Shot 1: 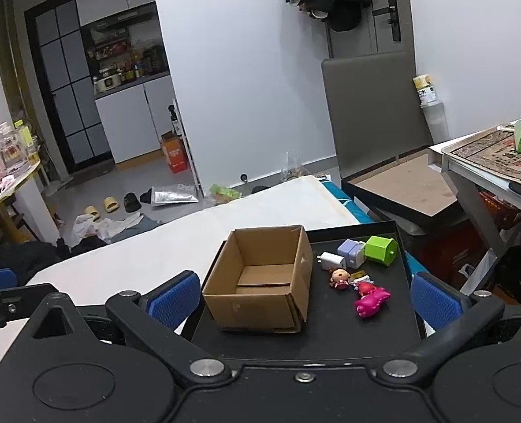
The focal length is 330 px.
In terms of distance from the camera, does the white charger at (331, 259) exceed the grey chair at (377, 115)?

no

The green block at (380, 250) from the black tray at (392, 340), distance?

0.195 m

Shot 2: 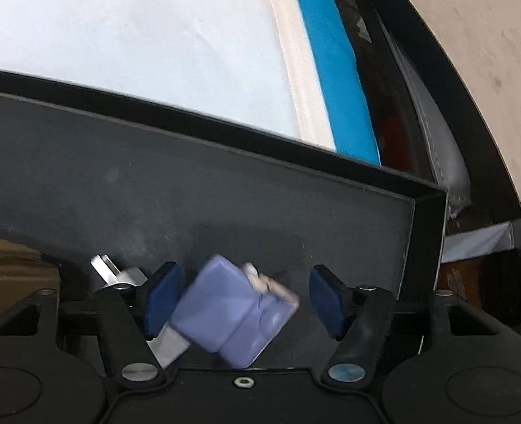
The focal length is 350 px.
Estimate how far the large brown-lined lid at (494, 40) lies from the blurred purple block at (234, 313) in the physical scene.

0.390 m

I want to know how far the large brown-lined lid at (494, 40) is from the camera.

0.298 m

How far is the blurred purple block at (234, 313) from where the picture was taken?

0.155 m

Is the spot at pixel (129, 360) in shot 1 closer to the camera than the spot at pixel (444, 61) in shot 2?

yes

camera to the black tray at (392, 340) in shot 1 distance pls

0.491 m

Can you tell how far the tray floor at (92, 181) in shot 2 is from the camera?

0.194 m

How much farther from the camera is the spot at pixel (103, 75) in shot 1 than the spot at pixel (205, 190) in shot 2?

2.559 m

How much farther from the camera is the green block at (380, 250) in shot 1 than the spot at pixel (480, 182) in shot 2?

0.379 m

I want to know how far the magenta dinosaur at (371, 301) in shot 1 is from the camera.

0.536 m

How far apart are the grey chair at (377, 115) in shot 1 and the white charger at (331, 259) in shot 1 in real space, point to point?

0.678 m

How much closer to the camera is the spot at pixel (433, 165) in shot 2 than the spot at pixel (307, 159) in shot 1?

1.836 m

